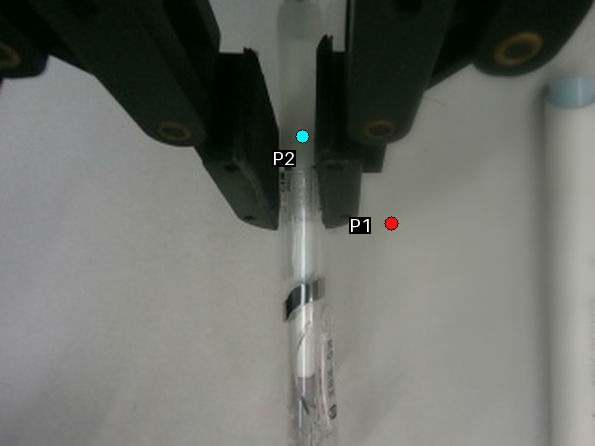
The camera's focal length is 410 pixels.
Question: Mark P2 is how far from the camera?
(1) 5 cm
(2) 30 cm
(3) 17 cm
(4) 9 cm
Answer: 4

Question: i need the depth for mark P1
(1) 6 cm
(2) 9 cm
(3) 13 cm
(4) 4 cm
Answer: 3

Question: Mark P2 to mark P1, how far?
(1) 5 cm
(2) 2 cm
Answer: 1

